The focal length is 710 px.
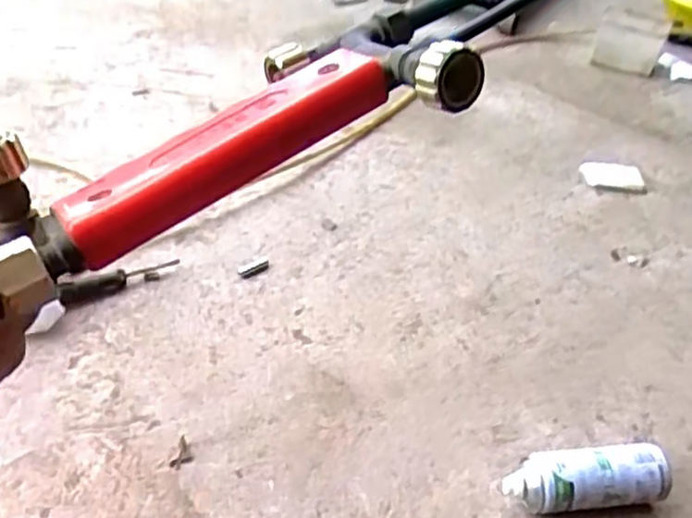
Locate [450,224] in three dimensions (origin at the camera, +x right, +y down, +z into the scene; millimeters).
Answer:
(168, -56, 1154)

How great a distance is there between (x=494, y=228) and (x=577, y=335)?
0.232 m

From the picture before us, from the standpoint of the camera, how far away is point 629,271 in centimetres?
109.6

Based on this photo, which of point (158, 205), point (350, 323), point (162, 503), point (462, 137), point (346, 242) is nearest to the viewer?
point (158, 205)

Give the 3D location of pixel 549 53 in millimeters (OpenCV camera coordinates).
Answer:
(464, -471, 1632)

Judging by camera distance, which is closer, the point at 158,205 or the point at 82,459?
the point at 158,205

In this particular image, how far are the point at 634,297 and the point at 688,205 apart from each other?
0.255 metres

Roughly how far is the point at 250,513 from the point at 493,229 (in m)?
0.594

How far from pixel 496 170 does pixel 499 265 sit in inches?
9.47

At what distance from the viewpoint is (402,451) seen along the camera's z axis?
85.7cm

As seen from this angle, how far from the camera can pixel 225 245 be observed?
1.084m

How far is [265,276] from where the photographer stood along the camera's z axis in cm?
105.9

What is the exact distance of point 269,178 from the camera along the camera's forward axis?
3.910 ft

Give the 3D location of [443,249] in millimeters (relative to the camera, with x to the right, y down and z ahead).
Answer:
(152, -15, 1115)

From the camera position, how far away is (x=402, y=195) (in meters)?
1.200

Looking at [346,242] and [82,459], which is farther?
[346,242]

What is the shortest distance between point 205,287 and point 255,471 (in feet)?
0.999

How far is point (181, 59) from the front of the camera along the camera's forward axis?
57.33 inches

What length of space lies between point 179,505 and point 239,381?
177mm

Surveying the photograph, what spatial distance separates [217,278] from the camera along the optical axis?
104.0cm

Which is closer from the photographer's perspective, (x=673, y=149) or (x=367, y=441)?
(x=367, y=441)

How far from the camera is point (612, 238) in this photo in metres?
1.149

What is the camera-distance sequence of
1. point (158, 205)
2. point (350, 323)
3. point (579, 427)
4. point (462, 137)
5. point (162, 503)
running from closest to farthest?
point (158, 205), point (162, 503), point (579, 427), point (350, 323), point (462, 137)
